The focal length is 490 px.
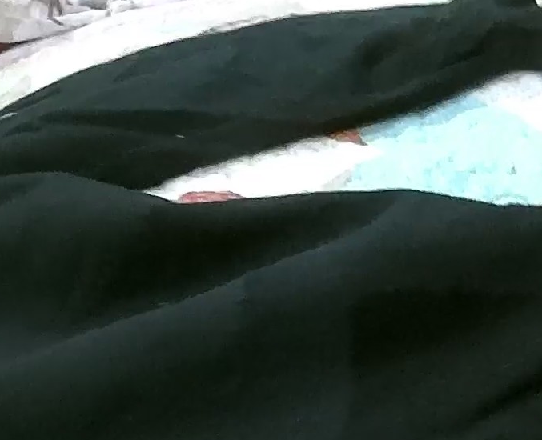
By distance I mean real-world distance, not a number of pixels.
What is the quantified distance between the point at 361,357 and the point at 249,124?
0.430 ft

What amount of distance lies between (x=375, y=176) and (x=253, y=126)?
61 millimetres

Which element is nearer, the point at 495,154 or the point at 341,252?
the point at 341,252

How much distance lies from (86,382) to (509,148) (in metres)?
0.165

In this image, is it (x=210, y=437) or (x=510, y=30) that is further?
(x=510, y=30)

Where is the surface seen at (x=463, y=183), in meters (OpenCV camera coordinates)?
(0.066, -0.014, 0.165)

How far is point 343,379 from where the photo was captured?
4.03 inches

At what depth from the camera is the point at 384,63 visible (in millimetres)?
224

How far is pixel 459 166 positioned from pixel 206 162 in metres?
0.103

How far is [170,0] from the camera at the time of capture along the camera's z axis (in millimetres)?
561

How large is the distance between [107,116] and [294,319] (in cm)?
15.5

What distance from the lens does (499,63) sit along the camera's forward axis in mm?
213

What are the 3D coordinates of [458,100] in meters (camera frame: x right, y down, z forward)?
(0.079, -0.056, 0.205)

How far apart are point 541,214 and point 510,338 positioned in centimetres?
3.2

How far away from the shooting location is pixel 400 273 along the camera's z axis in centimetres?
10.5

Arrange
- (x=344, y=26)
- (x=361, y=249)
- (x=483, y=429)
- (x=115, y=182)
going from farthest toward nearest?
(x=344, y=26), (x=115, y=182), (x=361, y=249), (x=483, y=429)

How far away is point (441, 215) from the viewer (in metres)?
0.111

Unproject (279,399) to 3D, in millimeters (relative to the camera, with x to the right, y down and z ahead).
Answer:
(1, 39, 104)

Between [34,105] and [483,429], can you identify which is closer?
[483,429]

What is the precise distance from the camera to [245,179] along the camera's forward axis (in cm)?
19.5

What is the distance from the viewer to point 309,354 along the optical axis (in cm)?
10.6

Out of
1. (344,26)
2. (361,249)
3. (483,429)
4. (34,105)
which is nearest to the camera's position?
(483,429)

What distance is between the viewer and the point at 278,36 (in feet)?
0.870
